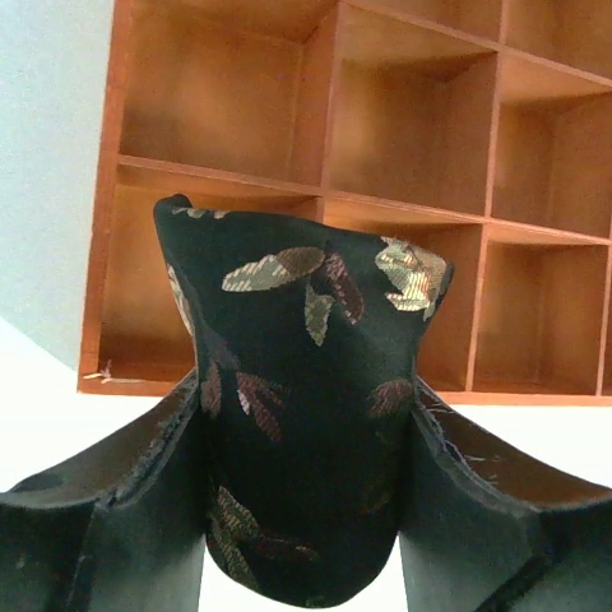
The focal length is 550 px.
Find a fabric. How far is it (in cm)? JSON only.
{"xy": [309, 298], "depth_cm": 9.7}
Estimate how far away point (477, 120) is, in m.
0.273
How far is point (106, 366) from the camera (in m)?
0.209
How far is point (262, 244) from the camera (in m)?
0.097
